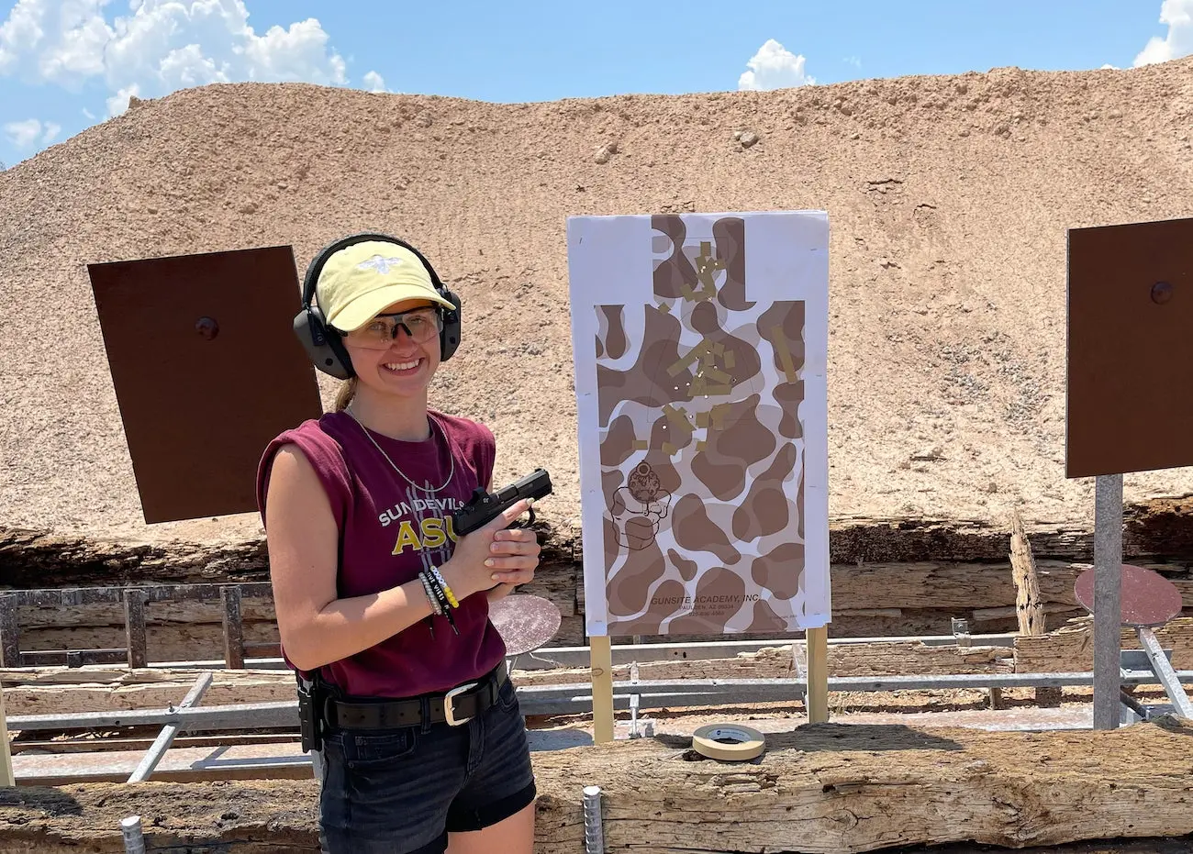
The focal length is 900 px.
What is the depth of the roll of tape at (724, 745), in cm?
274.6
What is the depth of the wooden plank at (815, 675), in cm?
357.0
